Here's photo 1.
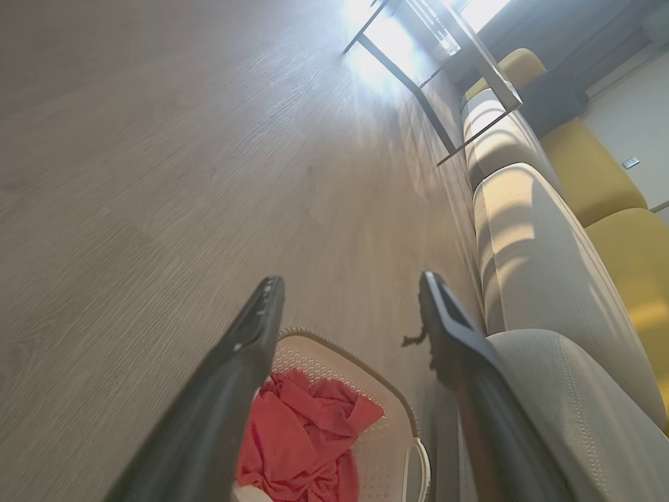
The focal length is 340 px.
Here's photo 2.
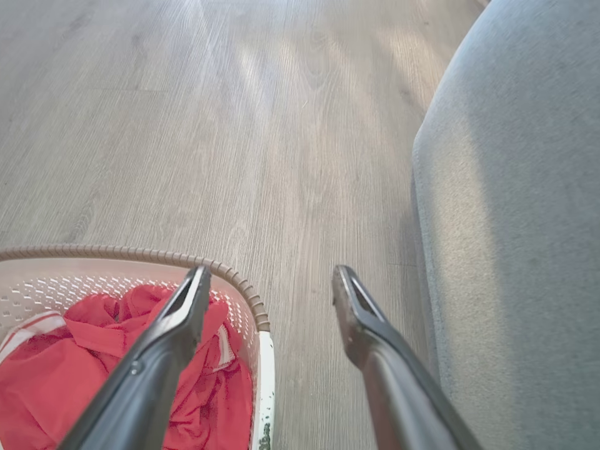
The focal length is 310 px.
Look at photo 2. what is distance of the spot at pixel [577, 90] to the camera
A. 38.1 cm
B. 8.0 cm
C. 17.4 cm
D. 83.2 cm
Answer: C
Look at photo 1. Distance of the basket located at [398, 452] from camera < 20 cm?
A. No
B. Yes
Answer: A
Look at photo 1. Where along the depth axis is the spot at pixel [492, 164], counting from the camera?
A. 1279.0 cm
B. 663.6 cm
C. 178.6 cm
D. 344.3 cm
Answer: C
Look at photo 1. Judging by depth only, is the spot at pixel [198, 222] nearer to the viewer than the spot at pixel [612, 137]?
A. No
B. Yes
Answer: B
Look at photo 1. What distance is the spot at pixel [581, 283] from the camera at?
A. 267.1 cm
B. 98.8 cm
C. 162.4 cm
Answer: B
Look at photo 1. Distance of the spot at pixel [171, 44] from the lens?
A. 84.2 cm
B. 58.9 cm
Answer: A
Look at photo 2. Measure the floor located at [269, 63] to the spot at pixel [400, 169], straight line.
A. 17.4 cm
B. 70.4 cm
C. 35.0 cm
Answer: C
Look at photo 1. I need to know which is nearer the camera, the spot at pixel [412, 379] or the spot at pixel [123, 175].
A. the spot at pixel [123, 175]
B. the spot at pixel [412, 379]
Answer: A
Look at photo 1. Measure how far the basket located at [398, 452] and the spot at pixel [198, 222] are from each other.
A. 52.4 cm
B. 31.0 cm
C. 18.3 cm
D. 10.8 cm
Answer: A
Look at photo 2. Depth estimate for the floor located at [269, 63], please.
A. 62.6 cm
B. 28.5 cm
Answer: A
